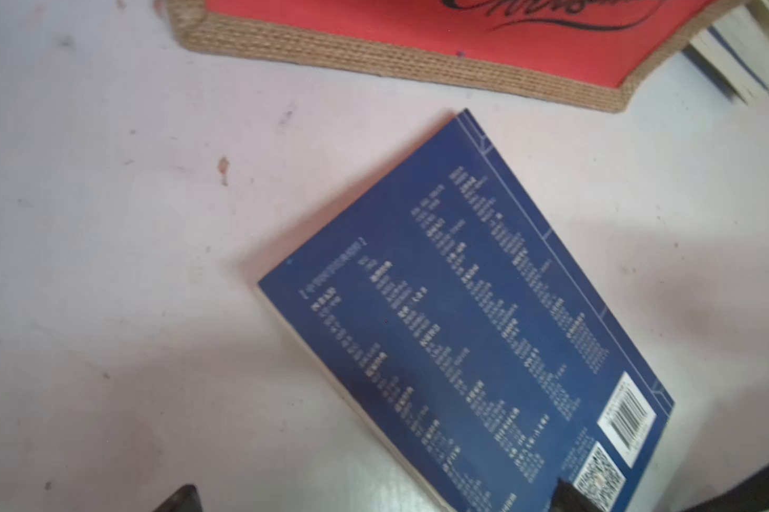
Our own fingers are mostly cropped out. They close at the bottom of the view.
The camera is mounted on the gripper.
| claw alignment to the navy book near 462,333 | 1.6 inches to the right / 0.4 inches up. |
| the barcode near 627,418 left/right of gripper | Right. |
| fingertip advance needed to reach the navy book | 2.8 inches. |
| fingertip plane to the barcode near 627,418 | 3.0 inches. |
